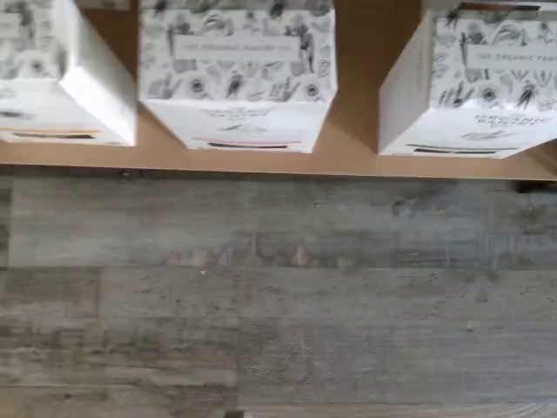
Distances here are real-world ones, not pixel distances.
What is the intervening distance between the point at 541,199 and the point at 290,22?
0.390 metres

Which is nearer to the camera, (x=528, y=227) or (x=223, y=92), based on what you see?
(x=223, y=92)

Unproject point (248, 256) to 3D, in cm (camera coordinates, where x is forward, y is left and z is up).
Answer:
(57.0, 4.1, -4.1)

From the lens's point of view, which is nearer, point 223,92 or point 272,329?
point 223,92

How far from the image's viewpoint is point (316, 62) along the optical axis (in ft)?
1.062

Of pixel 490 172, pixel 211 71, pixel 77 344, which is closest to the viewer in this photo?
pixel 211 71

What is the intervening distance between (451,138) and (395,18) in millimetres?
172

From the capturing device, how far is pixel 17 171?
0.567m

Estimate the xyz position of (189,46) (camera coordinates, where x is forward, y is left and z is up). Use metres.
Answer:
(0.324, 0.060, 0.106)

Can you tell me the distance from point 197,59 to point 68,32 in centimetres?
8.3

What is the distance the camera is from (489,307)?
1.874ft

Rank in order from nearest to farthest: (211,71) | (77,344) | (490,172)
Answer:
(211,71), (490,172), (77,344)

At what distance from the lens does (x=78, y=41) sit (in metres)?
0.342

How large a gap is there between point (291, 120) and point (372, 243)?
243 mm

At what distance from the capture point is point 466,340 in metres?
0.568

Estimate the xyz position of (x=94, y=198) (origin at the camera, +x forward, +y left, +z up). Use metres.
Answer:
(0.569, 0.207, 0.022)

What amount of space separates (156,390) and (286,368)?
0.139 m

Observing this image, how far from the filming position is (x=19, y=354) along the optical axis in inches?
21.95

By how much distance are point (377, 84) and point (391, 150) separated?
75 millimetres

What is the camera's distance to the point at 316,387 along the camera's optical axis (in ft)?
1.838

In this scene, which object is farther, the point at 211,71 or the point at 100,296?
the point at 100,296

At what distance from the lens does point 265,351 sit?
562 millimetres

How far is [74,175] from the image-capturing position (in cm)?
56.9
